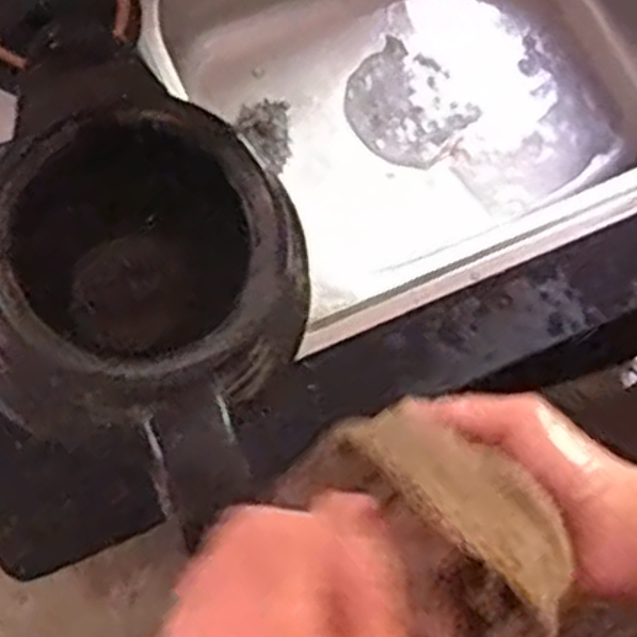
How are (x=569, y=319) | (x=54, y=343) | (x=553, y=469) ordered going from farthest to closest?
(x=569, y=319)
(x=553, y=469)
(x=54, y=343)

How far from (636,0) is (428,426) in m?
0.576

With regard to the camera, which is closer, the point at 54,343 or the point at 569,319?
the point at 54,343

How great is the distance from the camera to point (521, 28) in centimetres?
91.5

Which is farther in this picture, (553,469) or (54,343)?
(553,469)

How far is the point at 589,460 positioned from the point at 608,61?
55.7 centimetres

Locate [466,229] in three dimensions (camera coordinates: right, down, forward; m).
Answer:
(0.128, -0.083, 0.860)

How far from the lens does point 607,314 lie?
26.55 inches

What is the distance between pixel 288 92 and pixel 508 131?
21.3 centimetres

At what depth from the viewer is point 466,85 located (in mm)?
904

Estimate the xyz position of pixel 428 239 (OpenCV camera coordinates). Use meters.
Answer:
(0.093, -0.073, 0.844)

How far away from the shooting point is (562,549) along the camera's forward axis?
0.453m

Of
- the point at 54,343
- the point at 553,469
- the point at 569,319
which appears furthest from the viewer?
the point at 569,319

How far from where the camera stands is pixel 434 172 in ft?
2.864

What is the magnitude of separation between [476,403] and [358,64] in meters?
0.499

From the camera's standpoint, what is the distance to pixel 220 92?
82.2 centimetres

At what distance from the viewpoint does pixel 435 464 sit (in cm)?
46.0

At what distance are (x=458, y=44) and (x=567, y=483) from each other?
55.9 cm

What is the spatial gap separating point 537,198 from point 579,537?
1.607 feet

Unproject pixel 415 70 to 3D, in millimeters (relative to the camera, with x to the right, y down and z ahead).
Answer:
(91, -241, 902)

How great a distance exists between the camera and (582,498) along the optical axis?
469 millimetres

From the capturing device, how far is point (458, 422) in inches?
18.94
